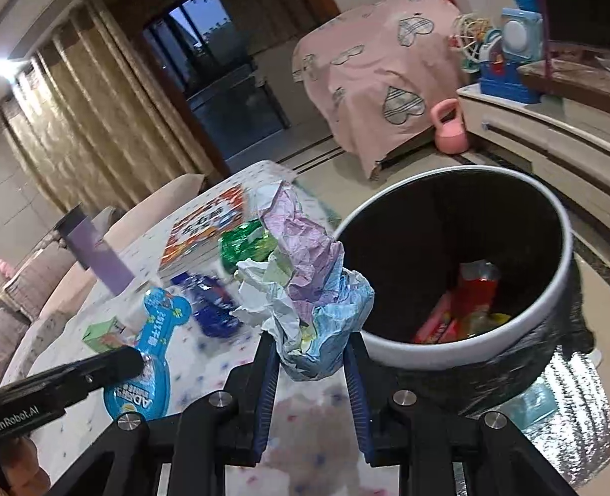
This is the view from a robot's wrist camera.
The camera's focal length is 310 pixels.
1. How far off is pixel 293,98 from whoever took this picture, in metres? Leave out the unit.
3.3
2. How far off is pixel 103,49 from whoever took this picture, in metres? Leave out the unit.
1.6
3. How far off is pixel 336,54 from whoever took this picture, in metres? Leave out the unit.
1.5
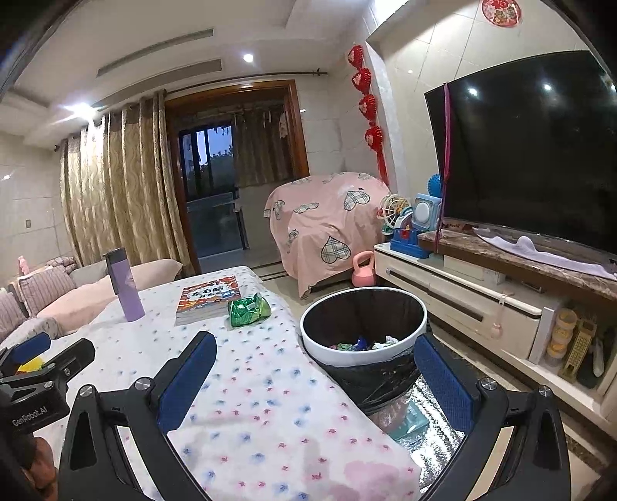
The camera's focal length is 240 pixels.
4. How far off is pixel 178,229 from whoever took this picture, in metres? Leave out the unit.
2.1
5. How far off is pixel 117,291 from whoever took this picture, in metres? Leave out the unit.
0.5
6. How far off is pixel 315,152 from whoever took this picture, in metres? Leave out the unit.
2.4
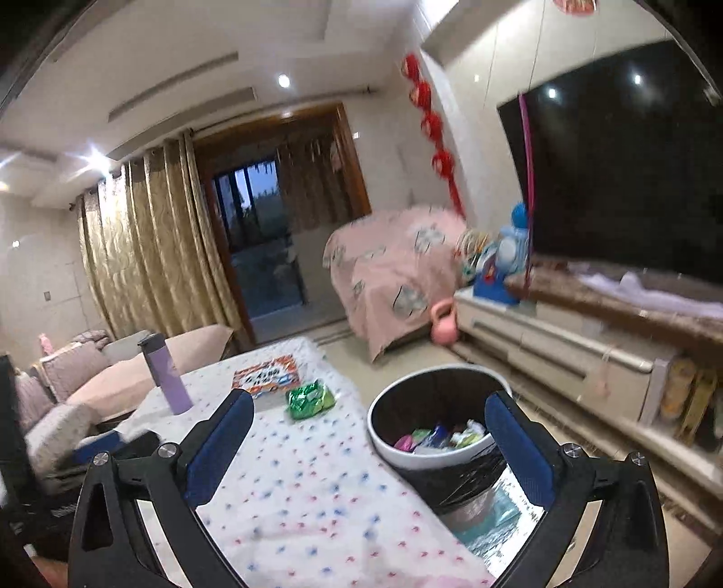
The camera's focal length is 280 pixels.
7. How far off is pixel 582,248 from whoever took this picture, in metres? Leave out the unit.
0.8
8. How far off is pixel 348,426 from whoever took this picture, in metres? Leave out the unit.
0.4
9. How far off is pixel 388,144 from whoever took this picture, in metres? Leave out the unit.
2.3
